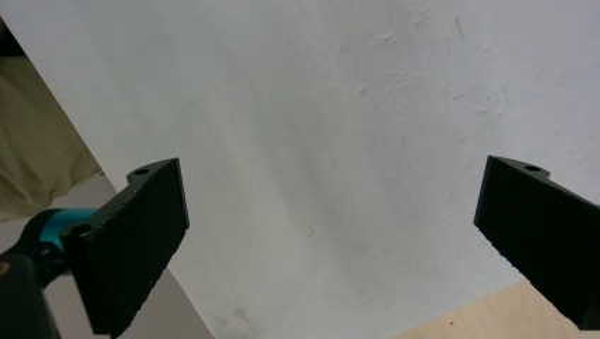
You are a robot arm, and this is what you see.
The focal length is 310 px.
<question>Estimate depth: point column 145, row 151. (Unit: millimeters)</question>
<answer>Close to 191 mm.</answer>
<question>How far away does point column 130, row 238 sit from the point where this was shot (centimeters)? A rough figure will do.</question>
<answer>Somewhere near 7 cm.</answer>
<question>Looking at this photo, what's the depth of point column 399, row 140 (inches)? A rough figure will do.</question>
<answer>8 in, roughly.</answer>
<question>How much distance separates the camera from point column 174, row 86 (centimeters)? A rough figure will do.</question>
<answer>Approximately 18 cm.</answer>
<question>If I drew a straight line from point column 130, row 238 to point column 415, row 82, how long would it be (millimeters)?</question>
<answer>~174 mm</answer>
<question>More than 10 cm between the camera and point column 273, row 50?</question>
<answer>Yes.</answer>
